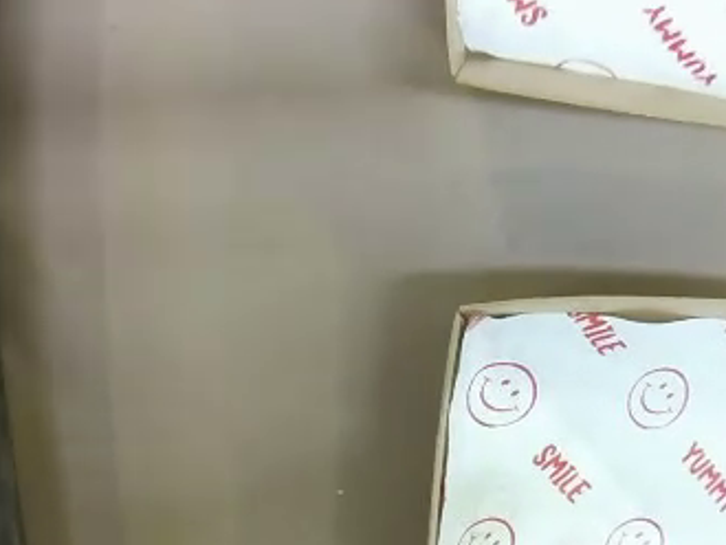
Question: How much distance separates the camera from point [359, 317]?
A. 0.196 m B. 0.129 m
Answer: A

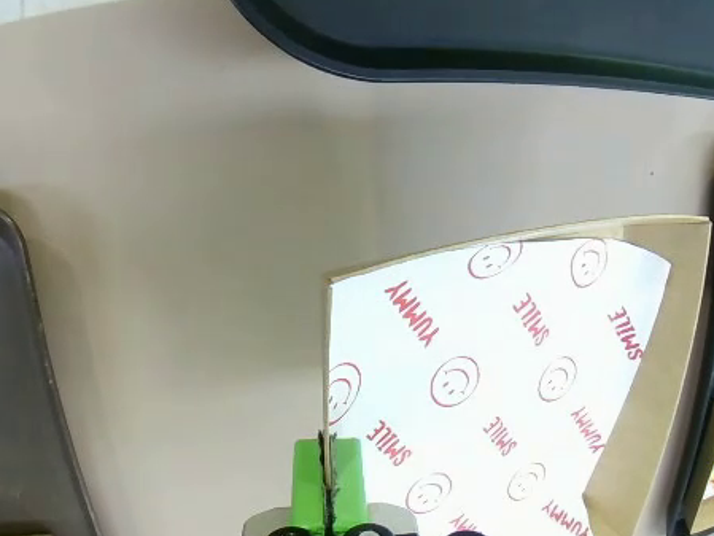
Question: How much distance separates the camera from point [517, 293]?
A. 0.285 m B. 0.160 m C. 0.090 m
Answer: B

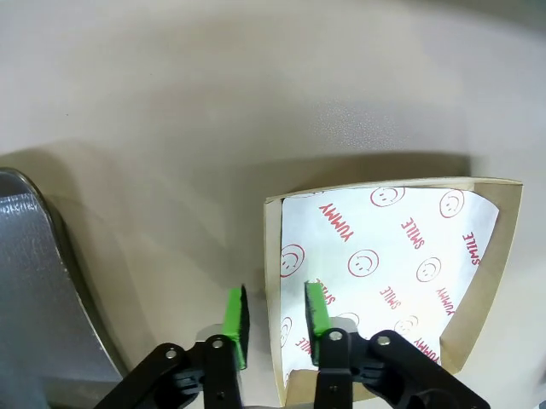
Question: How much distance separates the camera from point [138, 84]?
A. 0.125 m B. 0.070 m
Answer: A

